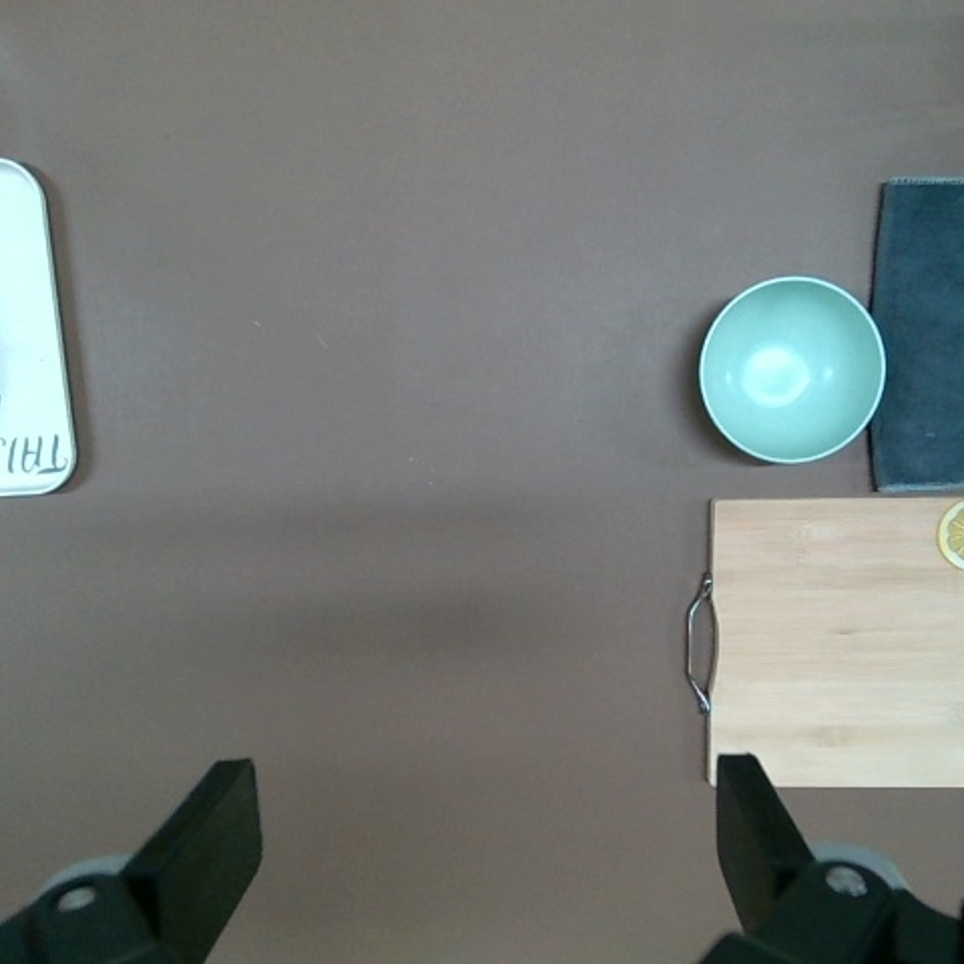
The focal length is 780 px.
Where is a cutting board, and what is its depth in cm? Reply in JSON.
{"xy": [864, 653], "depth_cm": 61.8}
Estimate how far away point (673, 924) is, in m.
0.66
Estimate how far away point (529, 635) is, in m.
0.64
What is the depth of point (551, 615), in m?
0.63
